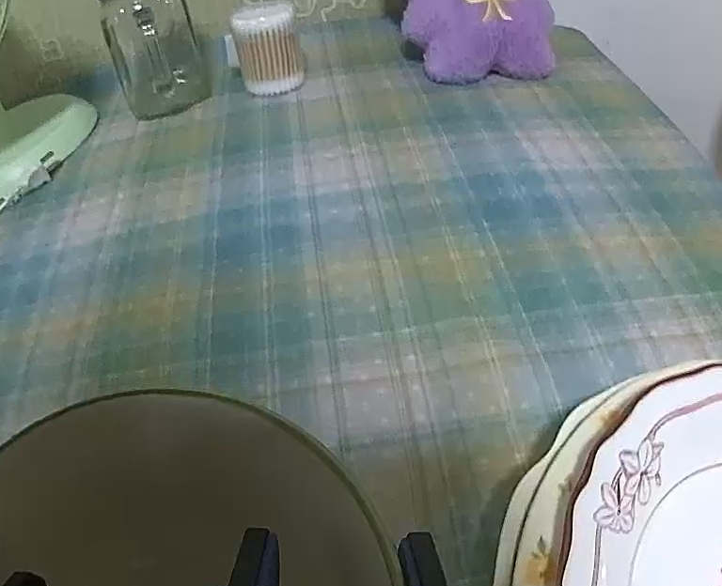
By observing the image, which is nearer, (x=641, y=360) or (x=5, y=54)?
(x=641, y=360)

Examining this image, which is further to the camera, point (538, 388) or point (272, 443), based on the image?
point (538, 388)

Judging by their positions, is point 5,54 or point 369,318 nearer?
point 369,318

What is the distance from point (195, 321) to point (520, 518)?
0.20 m

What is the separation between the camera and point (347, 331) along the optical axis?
292 mm

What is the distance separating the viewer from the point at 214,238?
0.35 meters

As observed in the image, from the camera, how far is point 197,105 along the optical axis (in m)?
0.49

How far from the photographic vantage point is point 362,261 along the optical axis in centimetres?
32.7

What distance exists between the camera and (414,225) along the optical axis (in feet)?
1.13

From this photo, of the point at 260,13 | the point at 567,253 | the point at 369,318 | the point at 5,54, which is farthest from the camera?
the point at 5,54

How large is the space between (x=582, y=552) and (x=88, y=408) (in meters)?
0.15

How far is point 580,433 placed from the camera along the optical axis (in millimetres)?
199

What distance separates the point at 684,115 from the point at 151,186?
67.7cm

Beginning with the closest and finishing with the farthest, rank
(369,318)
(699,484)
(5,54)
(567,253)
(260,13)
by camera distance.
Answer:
(699,484) → (369,318) → (567,253) → (260,13) → (5,54)

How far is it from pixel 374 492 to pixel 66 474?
0.442ft

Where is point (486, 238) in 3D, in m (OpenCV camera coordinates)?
(0.073, -0.034, 0.335)

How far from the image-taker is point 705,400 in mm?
190

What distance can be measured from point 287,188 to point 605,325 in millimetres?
219

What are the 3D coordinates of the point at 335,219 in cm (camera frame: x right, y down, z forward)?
(-1.6, -4.6, 35.5)

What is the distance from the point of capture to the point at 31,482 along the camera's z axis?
0.422 feet

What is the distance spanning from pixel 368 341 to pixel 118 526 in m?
0.17

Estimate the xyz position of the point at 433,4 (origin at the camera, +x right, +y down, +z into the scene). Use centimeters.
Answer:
(6.3, -24.9, 44.9)

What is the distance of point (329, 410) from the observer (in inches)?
10.27
